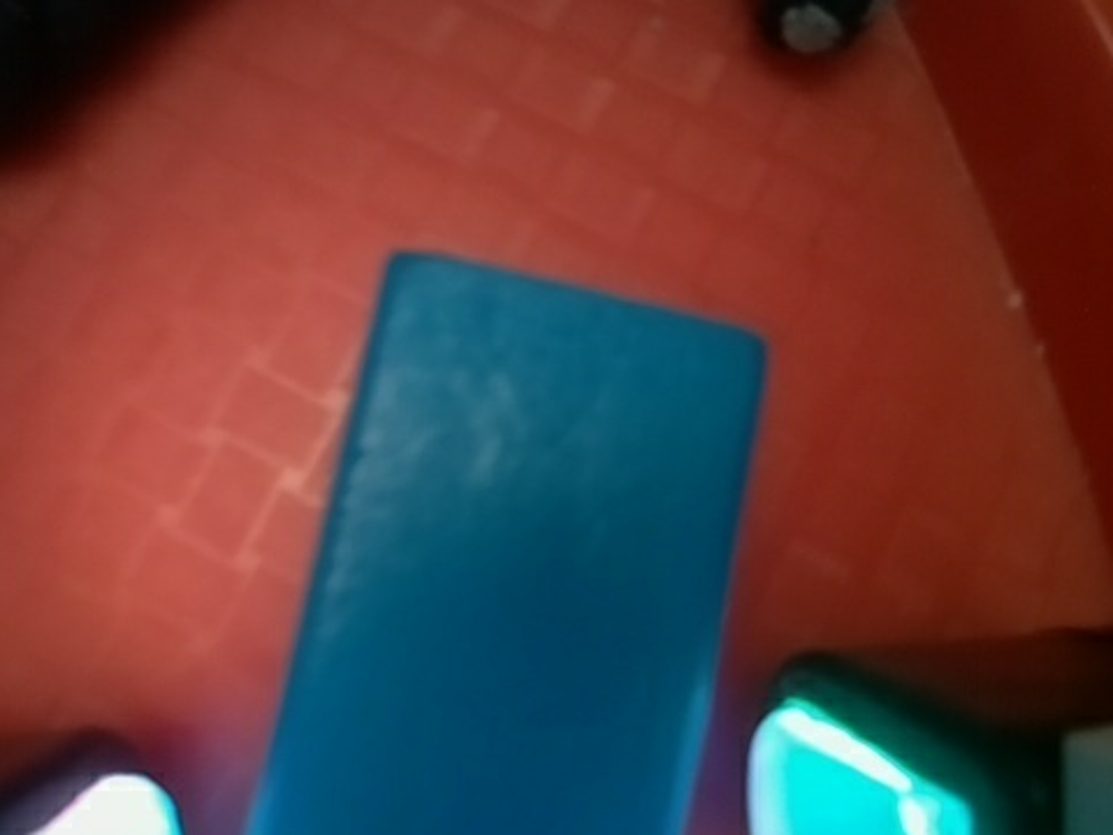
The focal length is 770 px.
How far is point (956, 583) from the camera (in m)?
0.074
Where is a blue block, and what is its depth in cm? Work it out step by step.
Location: (522, 680)
Edge pixels: (298, 647), (703, 741)
Span in pixels = √((703 - 298)² + (741 - 647)²) = 416 px
Real span ≈ 3.7 cm
Depth = focal length × real span / span in pixels = 770 × 3.7 / 416 = 6.8 cm
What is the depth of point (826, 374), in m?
0.075
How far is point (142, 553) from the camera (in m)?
0.072
